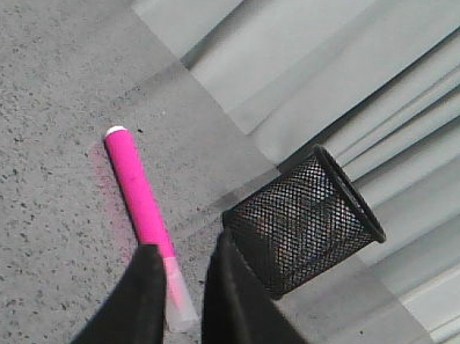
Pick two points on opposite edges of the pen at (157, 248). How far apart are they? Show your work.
Real span: about 12.7 cm
Edges: (114, 126), (186, 330)
Span in the image = sqrt((186 - 114)^2 + (330 - 126)^2) = 216 px
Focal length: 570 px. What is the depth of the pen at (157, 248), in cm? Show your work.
Distance from the camera = focal length * real span / span in the image = 570 * 12.7 / 216 = 33.5 cm
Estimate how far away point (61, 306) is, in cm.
22.3
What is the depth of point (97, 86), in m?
0.403
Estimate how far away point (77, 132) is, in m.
0.329
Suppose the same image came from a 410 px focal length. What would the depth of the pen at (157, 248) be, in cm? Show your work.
Distance from the camera = focal length * real span / span in the image = 410 * 12.7 / 216 = 24.1 cm
